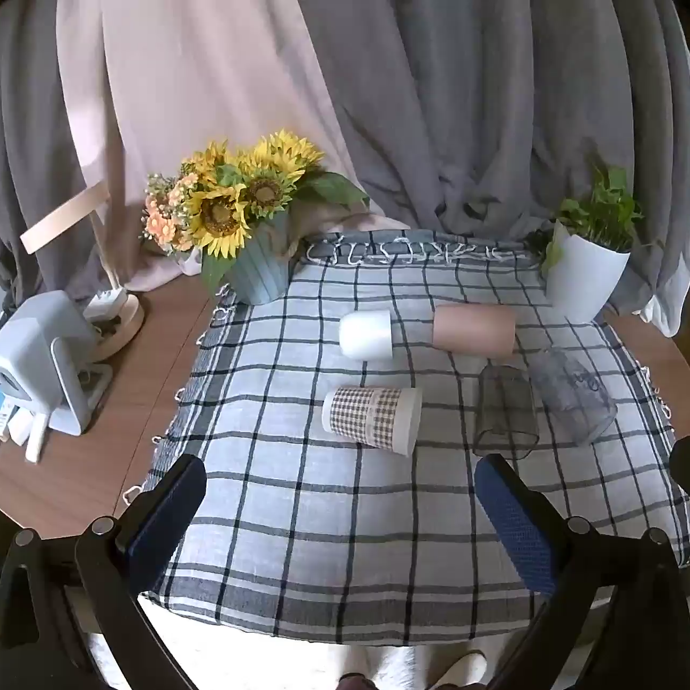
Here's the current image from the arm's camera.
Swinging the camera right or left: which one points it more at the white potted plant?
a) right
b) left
a)
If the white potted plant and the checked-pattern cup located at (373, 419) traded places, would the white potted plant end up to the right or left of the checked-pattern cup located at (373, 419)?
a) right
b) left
b)
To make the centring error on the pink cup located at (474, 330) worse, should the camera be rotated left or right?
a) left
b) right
a)
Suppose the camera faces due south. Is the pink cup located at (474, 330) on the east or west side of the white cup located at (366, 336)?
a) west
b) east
a)
